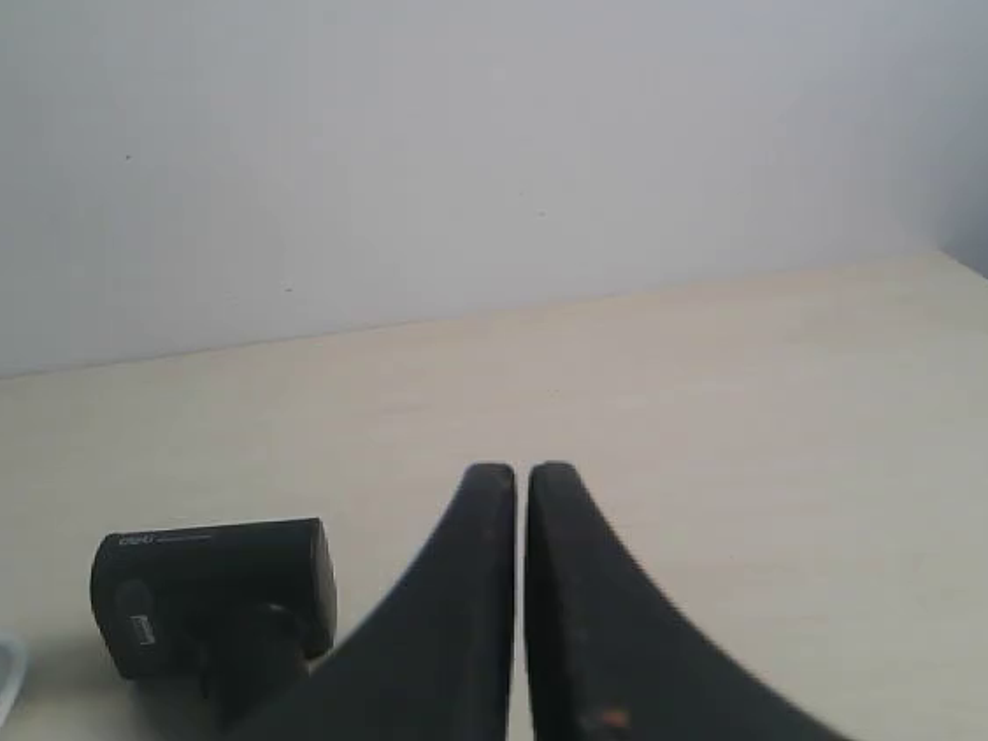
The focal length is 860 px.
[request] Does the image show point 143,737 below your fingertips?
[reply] Yes.
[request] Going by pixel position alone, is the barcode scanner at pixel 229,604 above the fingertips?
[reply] No.
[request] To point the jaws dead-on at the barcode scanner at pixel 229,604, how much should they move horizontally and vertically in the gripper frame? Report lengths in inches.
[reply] 4.8 inches left and 7.4 inches down.
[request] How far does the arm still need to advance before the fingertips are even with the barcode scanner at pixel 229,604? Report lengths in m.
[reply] 0.203 metres.
